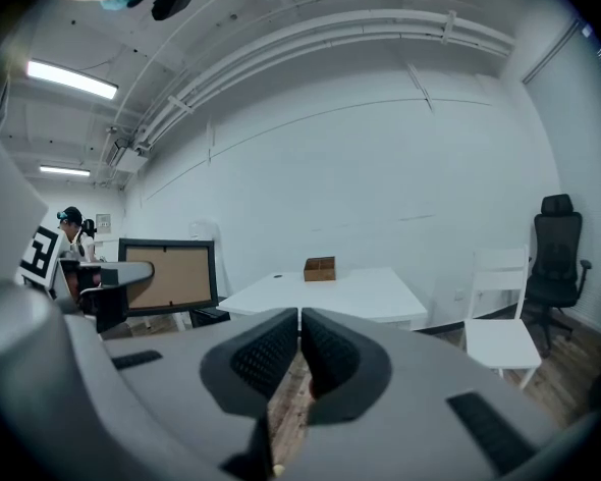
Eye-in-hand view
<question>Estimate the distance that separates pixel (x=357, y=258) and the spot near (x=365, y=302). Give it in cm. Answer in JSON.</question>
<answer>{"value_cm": 67.4}</answer>
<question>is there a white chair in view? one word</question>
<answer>Yes</answer>
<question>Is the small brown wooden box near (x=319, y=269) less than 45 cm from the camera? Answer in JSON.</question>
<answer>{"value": false}</answer>
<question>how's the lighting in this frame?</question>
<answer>The room is evenly lit with a cool tint, and the corners are dark from the fisheye lens.</answer>
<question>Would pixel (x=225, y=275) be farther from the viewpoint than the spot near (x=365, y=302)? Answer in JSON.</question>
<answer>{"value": true}</answer>
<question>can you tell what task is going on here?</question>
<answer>Not clearly; the gripper is empty and just facing a room with furniture, so no specific task is evident.</answer>
